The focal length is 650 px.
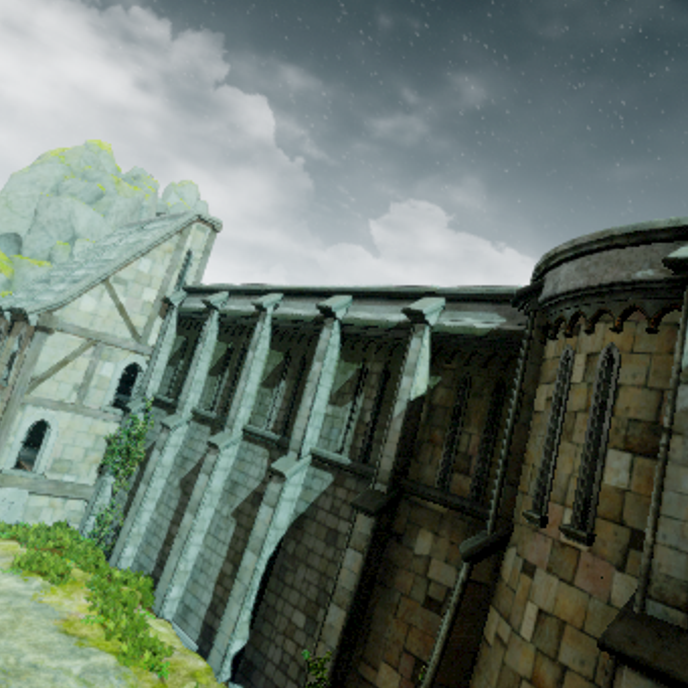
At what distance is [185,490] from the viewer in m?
22.2

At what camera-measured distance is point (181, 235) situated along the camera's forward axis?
2753 cm

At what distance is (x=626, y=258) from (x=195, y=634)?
51.2ft

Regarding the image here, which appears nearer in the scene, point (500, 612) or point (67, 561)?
point (500, 612)

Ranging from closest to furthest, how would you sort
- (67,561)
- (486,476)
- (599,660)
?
(599,660) → (486,476) → (67,561)

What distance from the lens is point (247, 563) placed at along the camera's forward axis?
17.4 metres

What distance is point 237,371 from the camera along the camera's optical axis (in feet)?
73.8

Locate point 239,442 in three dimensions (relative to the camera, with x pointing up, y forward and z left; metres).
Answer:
(-2.86, 20.78, 3.13)

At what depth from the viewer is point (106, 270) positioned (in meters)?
25.7

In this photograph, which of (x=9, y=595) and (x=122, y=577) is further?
(x=122, y=577)

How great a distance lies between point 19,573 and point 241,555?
6634 mm

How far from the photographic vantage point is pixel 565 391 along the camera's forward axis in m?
9.64

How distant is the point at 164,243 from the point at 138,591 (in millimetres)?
13187

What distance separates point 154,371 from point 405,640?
53.8 ft

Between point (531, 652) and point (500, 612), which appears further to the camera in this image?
point (500, 612)

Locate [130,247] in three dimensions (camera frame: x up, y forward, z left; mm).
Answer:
(4198, 27492, 8865)

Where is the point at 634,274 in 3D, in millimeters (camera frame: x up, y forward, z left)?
(974, 8479, -3950)

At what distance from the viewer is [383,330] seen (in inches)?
660

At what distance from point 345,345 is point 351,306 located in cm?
109

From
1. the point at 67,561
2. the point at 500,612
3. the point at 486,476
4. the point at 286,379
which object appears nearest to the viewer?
the point at 500,612

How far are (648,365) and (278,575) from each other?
11.8 metres

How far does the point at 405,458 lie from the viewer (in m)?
15.0

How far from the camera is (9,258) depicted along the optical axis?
3960cm
